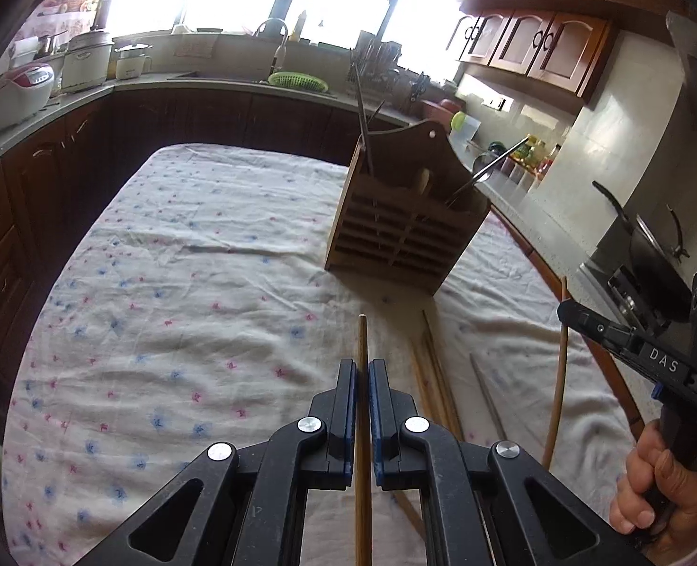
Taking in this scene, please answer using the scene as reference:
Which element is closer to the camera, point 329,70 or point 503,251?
point 503,251

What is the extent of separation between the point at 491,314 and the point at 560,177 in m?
0.798

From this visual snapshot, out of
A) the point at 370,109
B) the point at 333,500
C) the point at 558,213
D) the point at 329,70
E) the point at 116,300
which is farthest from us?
the point at 329,70

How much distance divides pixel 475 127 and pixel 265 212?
129.1 centimetres

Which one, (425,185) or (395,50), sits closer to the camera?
(425,185)

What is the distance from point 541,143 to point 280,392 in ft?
4.619

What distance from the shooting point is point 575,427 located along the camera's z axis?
247 mm

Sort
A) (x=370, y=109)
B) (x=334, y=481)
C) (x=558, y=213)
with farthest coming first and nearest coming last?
(x=370, y=109), (x=558, y=213), (x=334, y=481)

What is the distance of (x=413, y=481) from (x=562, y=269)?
0.611m

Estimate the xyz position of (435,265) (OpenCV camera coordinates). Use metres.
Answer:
(0.099, -0.020, 0.323)

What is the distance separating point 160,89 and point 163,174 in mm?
953

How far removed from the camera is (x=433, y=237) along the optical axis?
0.976ft

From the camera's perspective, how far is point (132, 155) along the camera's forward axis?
39.58 inches

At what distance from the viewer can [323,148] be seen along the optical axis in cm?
122.7

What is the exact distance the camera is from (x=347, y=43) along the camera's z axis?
135.3 centimetres

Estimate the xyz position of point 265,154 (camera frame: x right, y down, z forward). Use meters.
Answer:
(-0.161, -0.247, 0.507)

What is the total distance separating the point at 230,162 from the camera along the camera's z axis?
45.5 centimetres

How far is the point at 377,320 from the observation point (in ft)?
0.953

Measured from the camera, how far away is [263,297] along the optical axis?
266 mm

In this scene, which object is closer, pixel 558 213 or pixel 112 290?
pixel 112 290

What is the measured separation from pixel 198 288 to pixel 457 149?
3.737ft

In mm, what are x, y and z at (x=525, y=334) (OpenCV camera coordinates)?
(248, 72, 352)

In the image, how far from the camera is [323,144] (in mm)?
1210
